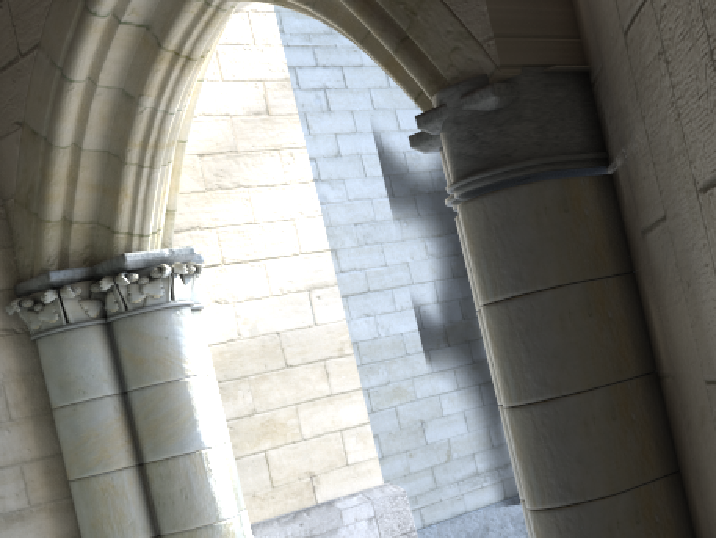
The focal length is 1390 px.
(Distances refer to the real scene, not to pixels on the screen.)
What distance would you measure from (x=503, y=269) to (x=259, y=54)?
262cm

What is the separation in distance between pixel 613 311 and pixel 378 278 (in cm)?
518

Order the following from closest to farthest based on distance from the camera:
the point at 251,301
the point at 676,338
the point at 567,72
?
the point at 676,338
the point at 567,72
the point at 251,301

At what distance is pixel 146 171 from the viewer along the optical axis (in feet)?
14.2

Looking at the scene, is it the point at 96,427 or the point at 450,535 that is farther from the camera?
the point at 450,535

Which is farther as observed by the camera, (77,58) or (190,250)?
(190,250)

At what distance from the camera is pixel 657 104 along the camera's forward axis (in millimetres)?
2481

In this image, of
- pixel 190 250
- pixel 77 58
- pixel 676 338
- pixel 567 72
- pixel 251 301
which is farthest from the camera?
pixel 251 301

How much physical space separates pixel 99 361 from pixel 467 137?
71.1 inches

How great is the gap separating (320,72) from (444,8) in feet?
17.2

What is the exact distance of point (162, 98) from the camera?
420cm

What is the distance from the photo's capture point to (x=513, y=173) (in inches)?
117

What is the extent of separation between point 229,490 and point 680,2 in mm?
2680

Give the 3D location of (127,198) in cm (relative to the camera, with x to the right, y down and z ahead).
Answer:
(-70, -21, 435)

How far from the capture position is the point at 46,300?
14.2 feet

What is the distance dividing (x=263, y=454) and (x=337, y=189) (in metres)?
3.37

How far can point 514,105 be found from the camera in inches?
118

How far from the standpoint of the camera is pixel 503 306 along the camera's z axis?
118 inches

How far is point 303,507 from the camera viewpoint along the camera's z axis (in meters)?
5.05

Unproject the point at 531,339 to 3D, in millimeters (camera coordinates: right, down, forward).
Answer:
(373, 151, 2961)

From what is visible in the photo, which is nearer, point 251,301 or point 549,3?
point 549,3

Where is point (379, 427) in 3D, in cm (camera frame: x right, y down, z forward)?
(13, 91, 797)

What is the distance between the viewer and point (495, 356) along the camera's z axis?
120 inches
